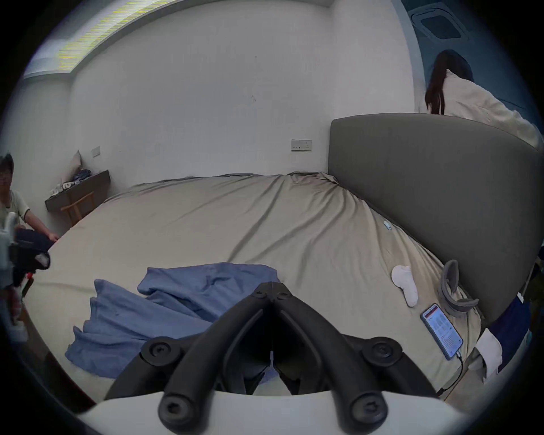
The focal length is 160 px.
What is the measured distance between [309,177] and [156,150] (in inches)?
54.23

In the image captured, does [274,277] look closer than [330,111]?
Yes

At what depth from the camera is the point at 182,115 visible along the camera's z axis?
3.334ft

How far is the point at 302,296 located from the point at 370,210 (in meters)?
0.623

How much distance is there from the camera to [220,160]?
1247mm

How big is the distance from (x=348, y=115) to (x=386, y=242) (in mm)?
1011

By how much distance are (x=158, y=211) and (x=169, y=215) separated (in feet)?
0.343

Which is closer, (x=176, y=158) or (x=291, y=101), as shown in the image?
(x=291, y=101)

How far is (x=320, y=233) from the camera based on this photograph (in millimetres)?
554

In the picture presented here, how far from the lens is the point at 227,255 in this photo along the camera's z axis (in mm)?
449

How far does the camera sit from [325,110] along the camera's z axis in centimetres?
111.4

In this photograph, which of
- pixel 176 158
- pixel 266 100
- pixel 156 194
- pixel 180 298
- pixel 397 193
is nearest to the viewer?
pixel 180 298

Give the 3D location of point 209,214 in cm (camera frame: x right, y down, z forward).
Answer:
(-27.7, -1.5, 68.3)

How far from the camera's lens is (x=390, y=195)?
2.011 feet

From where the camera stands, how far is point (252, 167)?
4.294 ft

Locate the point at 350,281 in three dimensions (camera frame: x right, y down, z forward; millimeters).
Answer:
(203, 164, 363)

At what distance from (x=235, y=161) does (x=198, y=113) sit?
1.707 ft

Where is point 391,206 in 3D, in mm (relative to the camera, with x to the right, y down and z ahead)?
(556, -53, 613)

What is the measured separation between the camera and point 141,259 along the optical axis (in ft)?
1.314

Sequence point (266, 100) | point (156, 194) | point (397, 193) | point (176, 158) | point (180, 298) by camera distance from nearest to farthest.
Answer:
point (180, 298) → point (397, 193) → point (156, 194) → point (266, 100) → point (176, 158)

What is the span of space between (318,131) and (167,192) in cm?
128.3

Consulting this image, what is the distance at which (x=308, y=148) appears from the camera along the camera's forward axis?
4.167 feet

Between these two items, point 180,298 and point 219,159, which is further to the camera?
point 219,159
